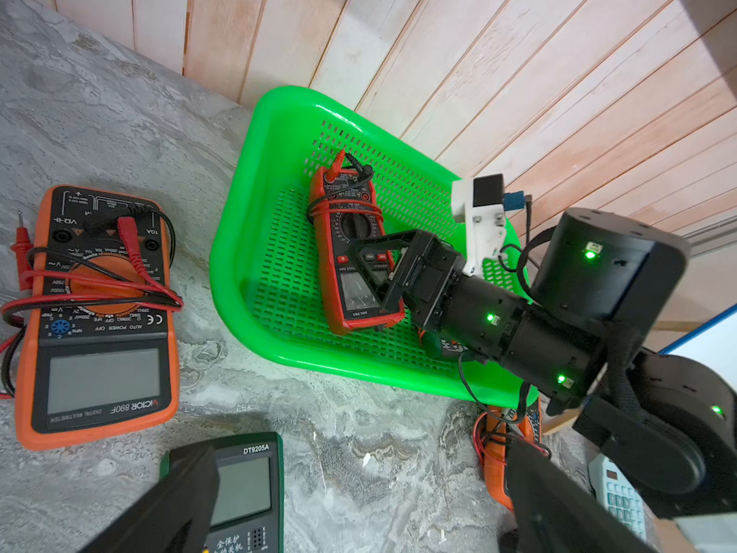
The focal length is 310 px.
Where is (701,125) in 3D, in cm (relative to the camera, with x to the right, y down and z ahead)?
(45.7, -19.5, 44.1)

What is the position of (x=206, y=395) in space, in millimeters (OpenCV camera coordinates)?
(-138, 95, 258)

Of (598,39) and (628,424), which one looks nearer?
(628,424)

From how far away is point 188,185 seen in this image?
0.316m

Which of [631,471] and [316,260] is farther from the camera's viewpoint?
[316,260]

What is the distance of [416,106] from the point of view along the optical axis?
41.6 cm

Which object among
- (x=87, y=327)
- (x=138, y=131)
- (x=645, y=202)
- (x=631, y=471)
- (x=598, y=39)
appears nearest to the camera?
(x=631, y=471)

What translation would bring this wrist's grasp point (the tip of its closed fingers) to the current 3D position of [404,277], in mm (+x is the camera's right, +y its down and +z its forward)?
(28, -51, 135)

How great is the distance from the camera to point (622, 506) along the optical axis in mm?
485

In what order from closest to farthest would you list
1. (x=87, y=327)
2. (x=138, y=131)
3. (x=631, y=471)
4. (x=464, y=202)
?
1. (x=631, y=471)
2. (x=87, y=327)
3. (x=464, y=202)
4. (x=138, y=131)

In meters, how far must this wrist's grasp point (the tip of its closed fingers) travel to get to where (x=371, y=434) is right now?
0.253

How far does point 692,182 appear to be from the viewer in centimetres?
52.7

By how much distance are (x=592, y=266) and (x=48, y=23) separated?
0.511m

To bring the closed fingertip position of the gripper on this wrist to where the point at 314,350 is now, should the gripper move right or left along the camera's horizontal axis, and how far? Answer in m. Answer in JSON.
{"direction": "left", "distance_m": 0.038}

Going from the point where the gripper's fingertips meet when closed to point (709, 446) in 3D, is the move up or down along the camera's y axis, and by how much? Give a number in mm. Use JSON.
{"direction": "down", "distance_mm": 27}

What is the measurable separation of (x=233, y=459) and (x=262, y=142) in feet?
0.798

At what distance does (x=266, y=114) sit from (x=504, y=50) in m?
0.281

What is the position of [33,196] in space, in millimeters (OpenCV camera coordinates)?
(-271, -61, 245)

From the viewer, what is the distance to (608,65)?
37.7 cm

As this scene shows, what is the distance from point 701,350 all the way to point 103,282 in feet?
1.921

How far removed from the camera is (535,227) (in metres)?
0.623

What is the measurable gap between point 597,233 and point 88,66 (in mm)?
461

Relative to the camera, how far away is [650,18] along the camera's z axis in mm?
340

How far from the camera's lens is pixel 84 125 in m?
0.284

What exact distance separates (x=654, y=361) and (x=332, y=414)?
0.257 meters

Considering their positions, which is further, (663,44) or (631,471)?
(663,44)

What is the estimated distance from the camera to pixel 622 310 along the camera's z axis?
17.5cm
